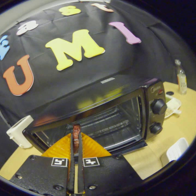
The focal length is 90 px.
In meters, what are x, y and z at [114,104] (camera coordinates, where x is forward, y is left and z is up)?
(0.143, -0.028, -0.012)

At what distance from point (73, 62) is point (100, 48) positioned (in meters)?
0.22

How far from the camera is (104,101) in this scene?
5.74 inches

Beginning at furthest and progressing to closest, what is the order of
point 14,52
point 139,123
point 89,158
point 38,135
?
point 14,52, point 139,123, point 38,135, point 89,158

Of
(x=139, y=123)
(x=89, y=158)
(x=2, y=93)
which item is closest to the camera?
(x=89, y=158)

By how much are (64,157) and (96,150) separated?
0.04 meters

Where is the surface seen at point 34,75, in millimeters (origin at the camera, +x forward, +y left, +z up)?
(479, 433, 195)

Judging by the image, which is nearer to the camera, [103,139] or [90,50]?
[103,139]

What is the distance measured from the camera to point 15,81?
445 millimetres

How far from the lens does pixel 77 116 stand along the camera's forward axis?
0.463 ft

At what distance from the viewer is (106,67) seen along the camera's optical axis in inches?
21.53

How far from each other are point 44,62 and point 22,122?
0.48m

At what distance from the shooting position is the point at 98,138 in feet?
0.89

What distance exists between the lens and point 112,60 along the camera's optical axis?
54.1cm

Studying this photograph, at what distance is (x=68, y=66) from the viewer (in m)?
0.52

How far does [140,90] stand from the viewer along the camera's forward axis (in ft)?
0.48

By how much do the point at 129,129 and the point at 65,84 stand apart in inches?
18.50

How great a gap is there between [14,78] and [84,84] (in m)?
0.58

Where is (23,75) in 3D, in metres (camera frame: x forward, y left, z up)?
(0.458, 0.537, 0.207)

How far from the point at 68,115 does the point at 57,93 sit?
17.66 inches

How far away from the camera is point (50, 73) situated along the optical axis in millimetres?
502

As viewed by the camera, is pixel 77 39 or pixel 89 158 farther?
pixel 77 39

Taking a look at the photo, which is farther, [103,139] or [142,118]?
[103,139]
